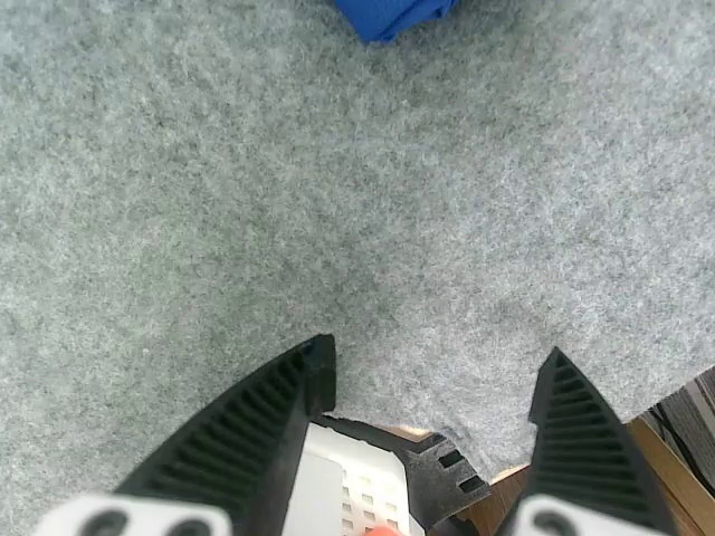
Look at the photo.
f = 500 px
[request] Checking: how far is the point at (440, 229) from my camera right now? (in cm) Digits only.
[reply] 18.5
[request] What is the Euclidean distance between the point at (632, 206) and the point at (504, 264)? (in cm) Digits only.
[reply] 5.0
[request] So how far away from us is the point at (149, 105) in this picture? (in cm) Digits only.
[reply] 17.2
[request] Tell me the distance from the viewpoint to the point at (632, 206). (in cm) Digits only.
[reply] 18.3
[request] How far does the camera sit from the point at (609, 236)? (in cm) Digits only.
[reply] 18.7
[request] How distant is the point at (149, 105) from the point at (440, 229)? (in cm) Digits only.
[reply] 11.0
